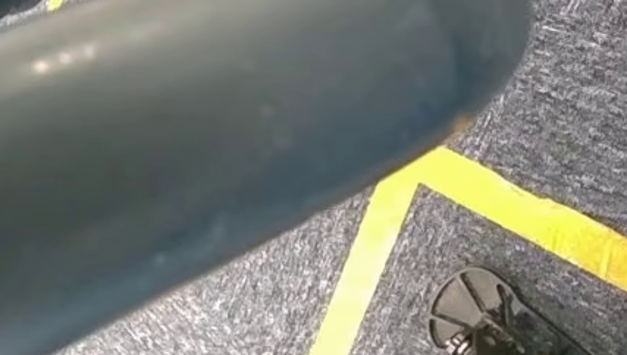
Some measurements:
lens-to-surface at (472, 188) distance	60.2 cm
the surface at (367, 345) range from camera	67.5 cm
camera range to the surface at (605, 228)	54.7 cm
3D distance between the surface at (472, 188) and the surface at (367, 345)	19.7 cm
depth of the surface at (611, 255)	54.6 cm
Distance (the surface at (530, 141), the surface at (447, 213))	10.1 cm
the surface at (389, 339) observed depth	66.1 cm
